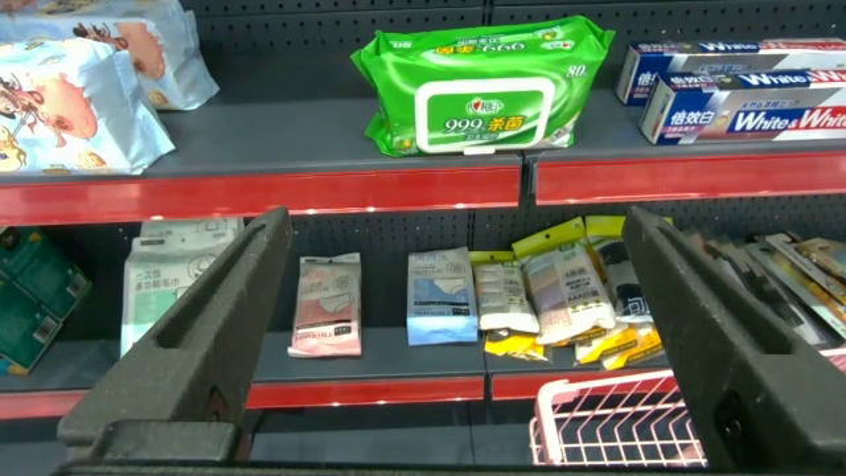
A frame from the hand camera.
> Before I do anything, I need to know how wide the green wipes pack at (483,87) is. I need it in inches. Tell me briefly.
A gripper closing on the green wipes pack at (483,87) needs an opening of about 4.0in.
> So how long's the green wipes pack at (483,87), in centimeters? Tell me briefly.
At its longest, the green wipes pack at (483,87) measures roughly 16.7cm.
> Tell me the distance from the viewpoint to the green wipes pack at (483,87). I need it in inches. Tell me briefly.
The distance from the camera to the green wipes pack at (483,87) is 13.2in.
